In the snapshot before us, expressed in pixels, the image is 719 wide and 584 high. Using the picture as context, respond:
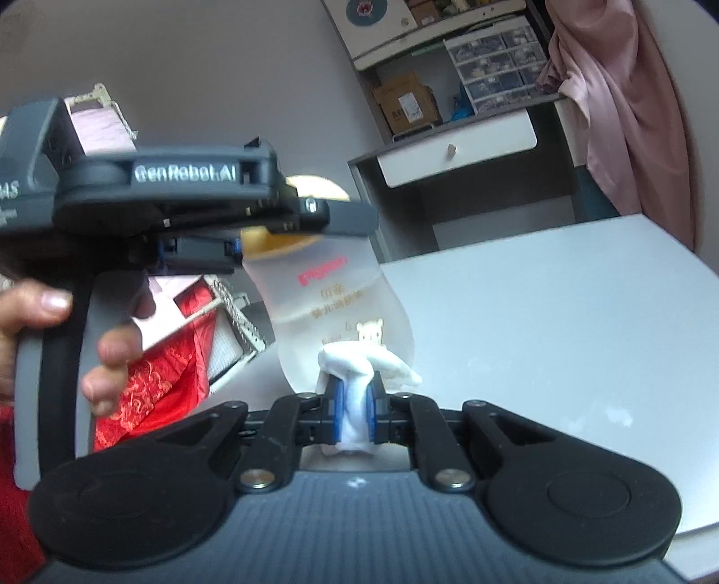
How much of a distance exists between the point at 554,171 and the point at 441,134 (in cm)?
67.6

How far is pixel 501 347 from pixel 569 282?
9.8cm

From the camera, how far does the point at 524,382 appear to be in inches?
5.93

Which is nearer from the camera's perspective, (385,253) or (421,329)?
(421,329)

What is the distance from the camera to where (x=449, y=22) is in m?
0.99

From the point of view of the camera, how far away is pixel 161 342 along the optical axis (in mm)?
610

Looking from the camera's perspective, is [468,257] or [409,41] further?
[409,41]

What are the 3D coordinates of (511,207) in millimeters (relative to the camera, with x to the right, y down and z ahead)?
(759, -441, 1439)

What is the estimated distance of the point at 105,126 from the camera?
1.915ft

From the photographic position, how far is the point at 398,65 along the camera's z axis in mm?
1328

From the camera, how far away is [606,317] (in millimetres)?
164

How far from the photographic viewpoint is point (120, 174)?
76mm

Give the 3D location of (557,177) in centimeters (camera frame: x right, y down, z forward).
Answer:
(92.8, -55.8, 124.6)

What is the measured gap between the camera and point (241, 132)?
1.97 m

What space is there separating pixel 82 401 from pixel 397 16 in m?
1.66

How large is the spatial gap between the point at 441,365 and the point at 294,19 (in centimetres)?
213.8

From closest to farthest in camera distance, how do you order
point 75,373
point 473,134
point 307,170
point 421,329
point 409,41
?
1. point 75,373
2. point 421,329
3. point 473,134
4. point 409,41
5. point 307,170

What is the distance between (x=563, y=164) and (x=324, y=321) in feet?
3.88

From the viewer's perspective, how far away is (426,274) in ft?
1.24

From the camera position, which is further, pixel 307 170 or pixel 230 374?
pixel 307 170

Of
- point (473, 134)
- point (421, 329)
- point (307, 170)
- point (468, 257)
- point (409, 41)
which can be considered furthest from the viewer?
point (307, 170)

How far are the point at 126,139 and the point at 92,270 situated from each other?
814mm

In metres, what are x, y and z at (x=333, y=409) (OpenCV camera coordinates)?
(-0.006, 0.035, 0.102)
